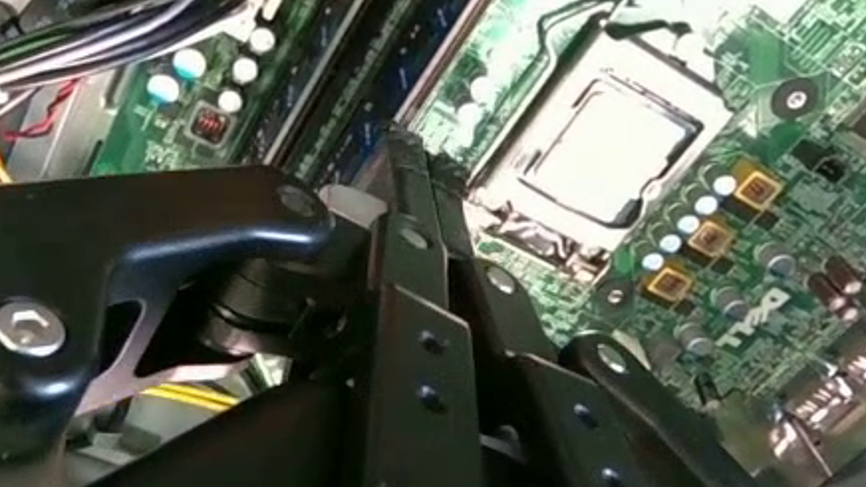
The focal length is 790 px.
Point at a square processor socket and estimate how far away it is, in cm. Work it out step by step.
Position in the image: (626, 118)
Opposite edges: (539, 222), (672, 62)
Span in pixels = √((672 − 539)² + (222 − 62)²) = 208 px
Physical span ≈ 5.4 cm
Distance from the camera = focal length × physical span / span in pixels = 790 × 5.4 / 208 = 20.5 cm
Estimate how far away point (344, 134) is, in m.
0.200
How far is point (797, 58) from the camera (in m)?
0.201
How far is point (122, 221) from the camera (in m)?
0.092
